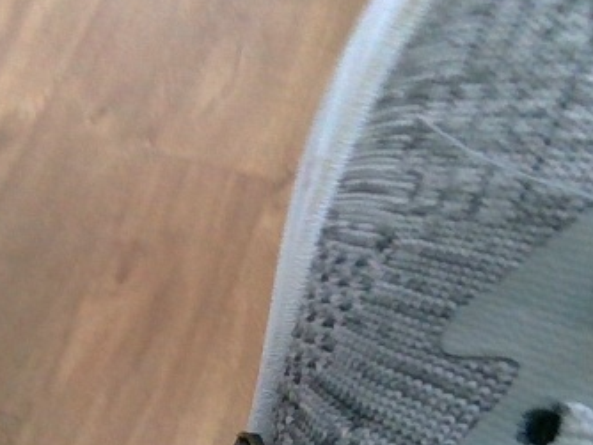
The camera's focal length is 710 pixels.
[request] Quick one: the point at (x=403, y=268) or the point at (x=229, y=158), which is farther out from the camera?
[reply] The point at (x=229, y=158).
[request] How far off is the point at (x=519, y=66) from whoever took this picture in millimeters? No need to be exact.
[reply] Approximately 83 mm.
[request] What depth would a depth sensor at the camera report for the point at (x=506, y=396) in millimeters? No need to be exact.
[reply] Approximately 69 mm.
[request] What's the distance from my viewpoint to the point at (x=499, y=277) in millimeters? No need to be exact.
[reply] Approximately 73 mm.
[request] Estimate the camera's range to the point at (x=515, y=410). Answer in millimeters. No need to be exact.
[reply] Approximately 68 mm.
